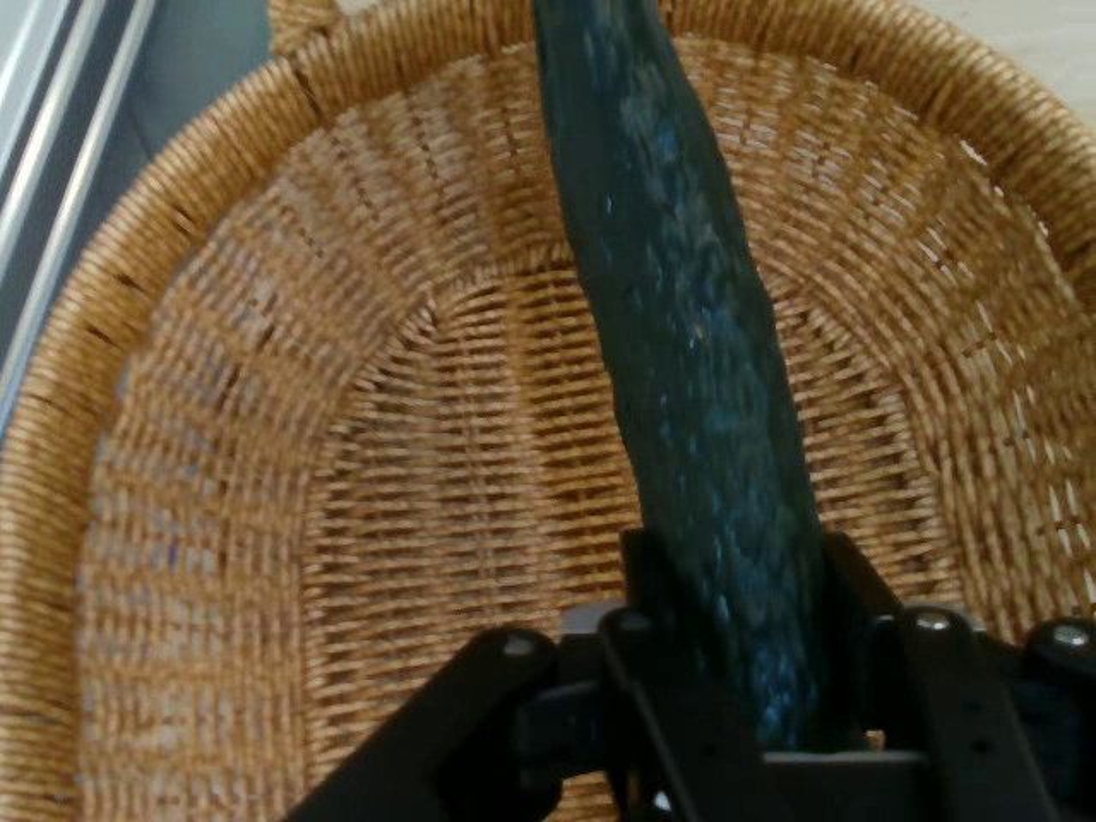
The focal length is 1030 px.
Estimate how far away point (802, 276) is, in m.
0.292
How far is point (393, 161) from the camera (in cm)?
29.7
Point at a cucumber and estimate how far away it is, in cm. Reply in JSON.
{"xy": [656, 232], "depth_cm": 16.1}
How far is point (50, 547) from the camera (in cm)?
24.8
